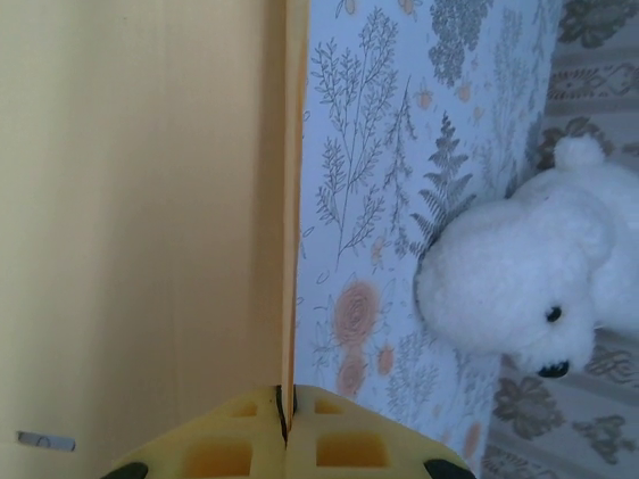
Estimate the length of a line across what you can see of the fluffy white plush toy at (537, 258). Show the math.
True span ~ 10.6 cm
Edge pixels: (495, 201), (594, 334)
Apparent span = sqrt((594 - 495)**2 + (334 - 201)**2) = 166 px
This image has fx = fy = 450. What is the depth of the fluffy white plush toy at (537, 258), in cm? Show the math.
Distance = focal length * true span / apparent span = 450 * 10.6 / 166 = 28.7 cm
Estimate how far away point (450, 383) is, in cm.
39.3
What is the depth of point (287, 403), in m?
0.078
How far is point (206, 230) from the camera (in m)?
0.161
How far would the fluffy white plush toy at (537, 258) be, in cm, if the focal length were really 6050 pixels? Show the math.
Distance = focal length * true span / apparent span = 6050 * 10.6 / 166 = 386.3 cm
